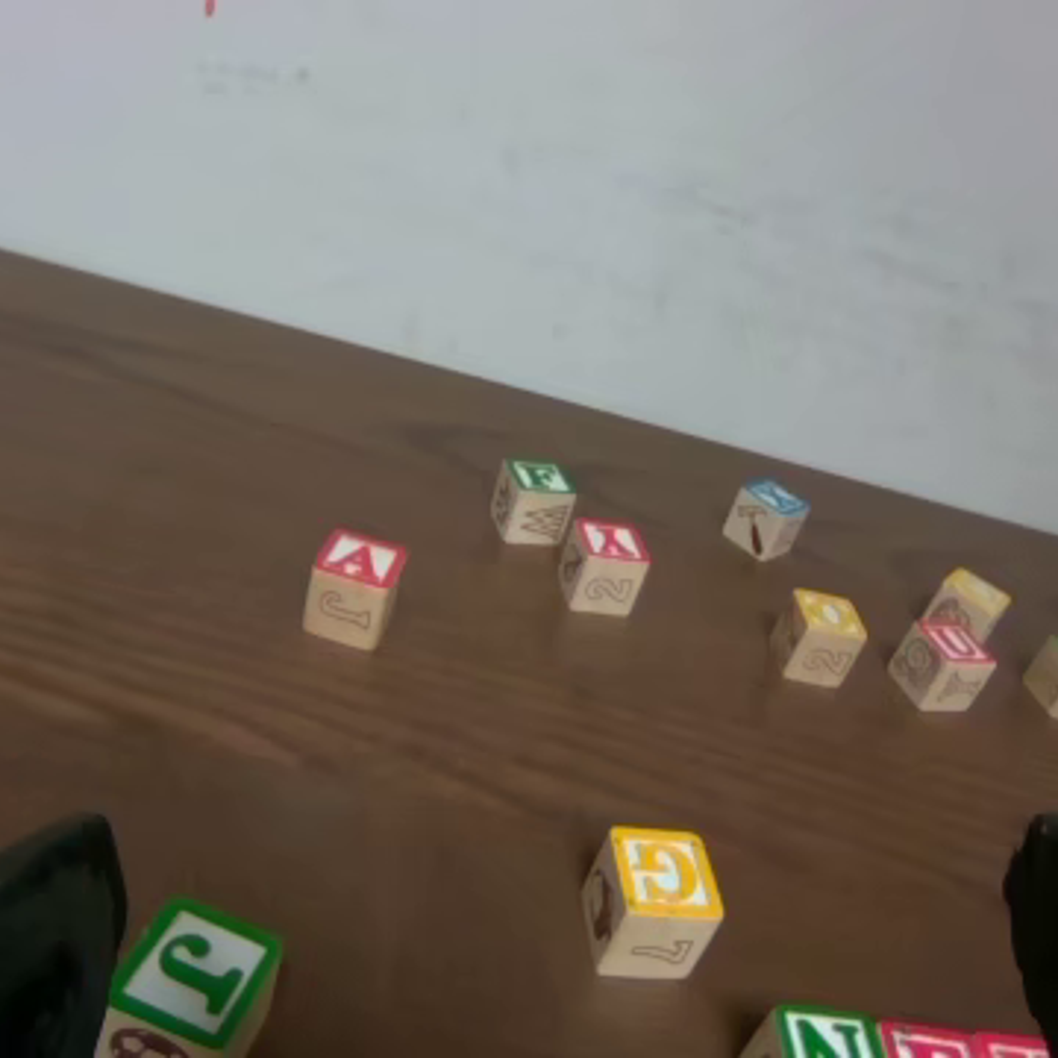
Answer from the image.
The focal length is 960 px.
How much jaw opening does the lone yellow cube require? No need to be exact. -> 4 cm
What's the distance from my viewpoint to the lone yellow cube? No need to be exact. -> 27 cm
